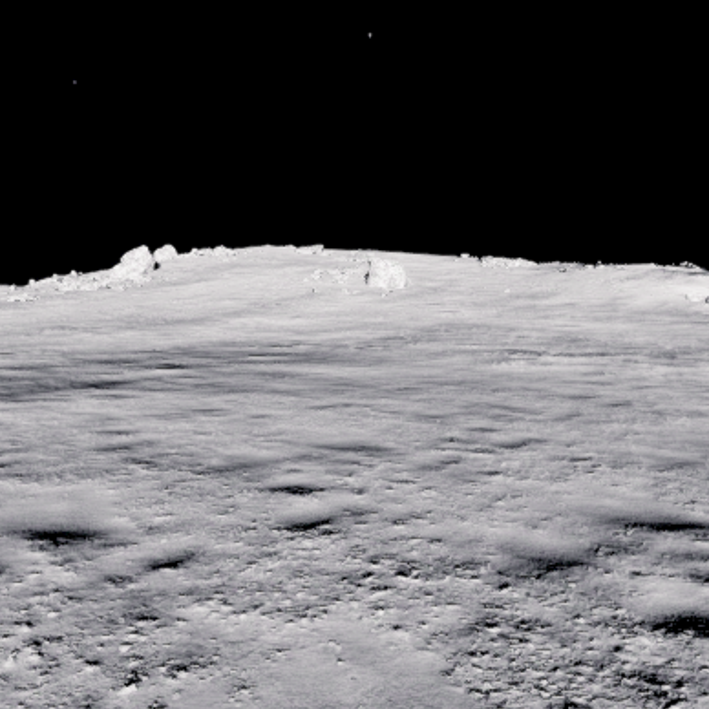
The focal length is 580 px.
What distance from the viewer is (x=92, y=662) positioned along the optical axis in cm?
361

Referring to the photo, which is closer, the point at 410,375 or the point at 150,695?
the point at 150,695

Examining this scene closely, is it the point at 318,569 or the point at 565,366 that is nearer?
the point at 318,569

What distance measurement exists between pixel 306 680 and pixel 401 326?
1064 inches

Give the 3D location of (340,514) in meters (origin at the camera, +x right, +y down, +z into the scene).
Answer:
(-0.12, 1.60, 6.00)

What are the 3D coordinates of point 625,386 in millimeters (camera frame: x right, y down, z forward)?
(6635, 758, 14073)

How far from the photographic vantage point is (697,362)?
59.6 ft

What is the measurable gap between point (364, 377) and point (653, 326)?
19.2 meters

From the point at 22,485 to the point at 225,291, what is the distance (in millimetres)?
37861

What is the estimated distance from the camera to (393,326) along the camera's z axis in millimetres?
30172

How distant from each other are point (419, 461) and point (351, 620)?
3.99 metres

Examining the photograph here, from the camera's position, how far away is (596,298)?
3734cm

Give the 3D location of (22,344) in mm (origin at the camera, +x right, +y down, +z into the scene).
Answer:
(-15064, -523, 27250)

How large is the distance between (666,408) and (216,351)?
52.1 ft

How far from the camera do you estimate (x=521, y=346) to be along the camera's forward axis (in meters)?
22.3

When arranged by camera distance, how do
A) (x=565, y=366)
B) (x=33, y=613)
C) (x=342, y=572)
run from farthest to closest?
(x=565, y=366) > (x=342, y=572) > (x=33, y=613)

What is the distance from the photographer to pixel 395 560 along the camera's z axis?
16.3 ft

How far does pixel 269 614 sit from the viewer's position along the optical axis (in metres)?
4.12

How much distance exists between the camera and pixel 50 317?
3771 centimetres

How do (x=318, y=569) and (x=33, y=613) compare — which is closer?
(x=33, y=613)

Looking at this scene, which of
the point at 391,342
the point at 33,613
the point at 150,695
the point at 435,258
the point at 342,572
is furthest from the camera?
the point at 435,258

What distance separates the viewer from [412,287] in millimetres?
43314

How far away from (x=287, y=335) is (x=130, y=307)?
1700 centimetres
